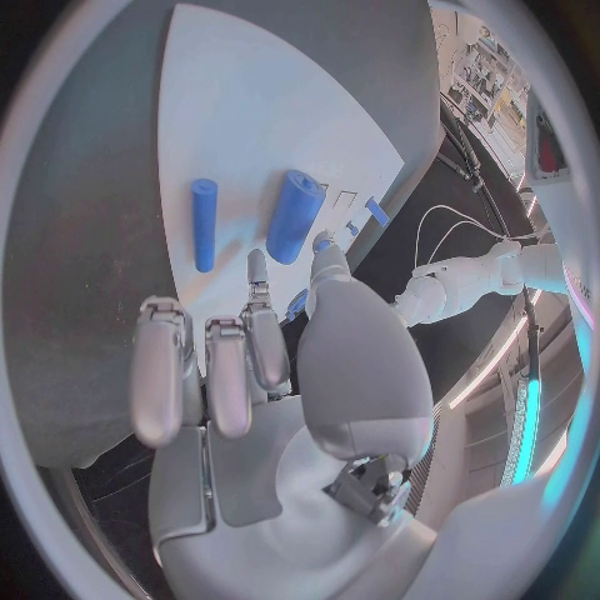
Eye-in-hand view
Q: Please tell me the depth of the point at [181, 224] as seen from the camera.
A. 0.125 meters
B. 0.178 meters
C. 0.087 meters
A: C.
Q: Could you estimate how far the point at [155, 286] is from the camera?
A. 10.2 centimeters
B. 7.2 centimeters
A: A.
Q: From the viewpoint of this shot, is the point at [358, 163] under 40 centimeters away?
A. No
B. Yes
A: B.
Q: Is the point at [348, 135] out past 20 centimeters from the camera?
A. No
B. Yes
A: A.
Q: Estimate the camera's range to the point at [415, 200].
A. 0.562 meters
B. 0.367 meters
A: A.
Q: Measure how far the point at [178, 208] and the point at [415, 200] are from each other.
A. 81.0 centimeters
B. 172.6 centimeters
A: A.
